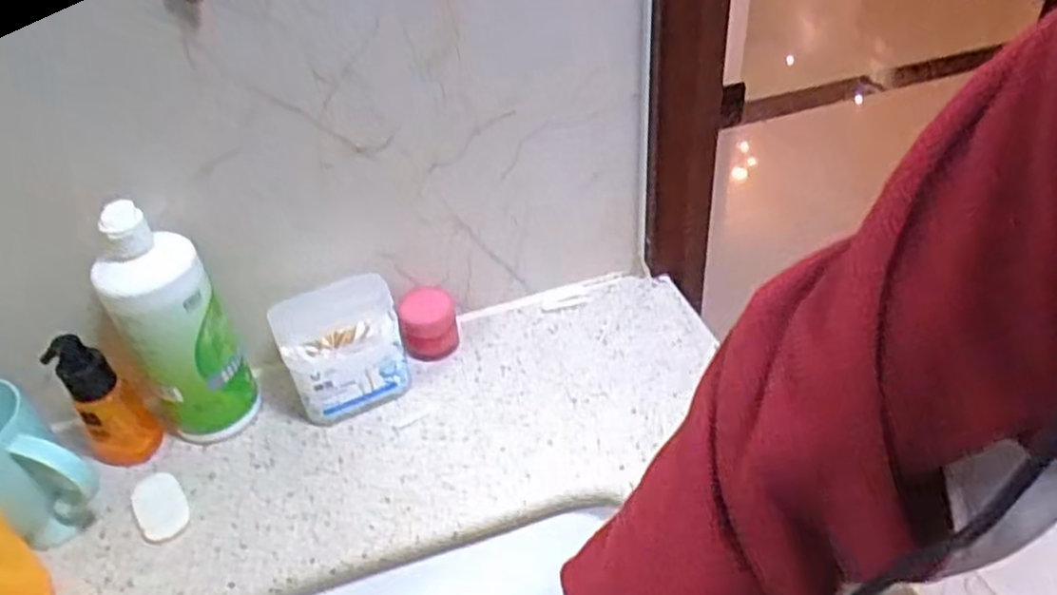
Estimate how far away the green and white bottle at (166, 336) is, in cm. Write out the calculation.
Opposite edges: (110, 202), (229, 437)
Actual size ≈ 18.7 cm
Size in pixels = √((229 - 110)² + (437 - 202)²) = 263 px
Focal length ≈ 760 px
Depth = focal length × actual size / size in pixels = 760 × 18.7 / 263 = 54.0 cm
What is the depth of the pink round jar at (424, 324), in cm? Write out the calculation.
Opposite edges: (428, 286), (428, 361)
Actual size ≈ 6.3 cm
Size in pixels = 361 - 286 = 75 px
Depth = focal length × actual size / size in pixels = 760 × 6.3 / 75 = 63.8 cm
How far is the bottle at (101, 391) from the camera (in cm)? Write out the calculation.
Opposite edges: (51, 340), (145, 461)
Actual size ≈ 11.2 cm
Size in pixels = √((145 - 51)² + (461 - 340)²) = 153 px
Depth = focal length × actual size / size in pixels = 760 × 11.2 / 153 = 55.6 cm
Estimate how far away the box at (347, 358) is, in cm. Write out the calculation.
Opposite edges: (322, 287), (366, 410)
Actual size ≈ 10.1 cm
Size in pixels = √((366 - 322)² + (410 - 287)²) = 131 px
Depth = focal length × actual size / size in pixels = 760 × 10.1 / 131 = 58.6 cm
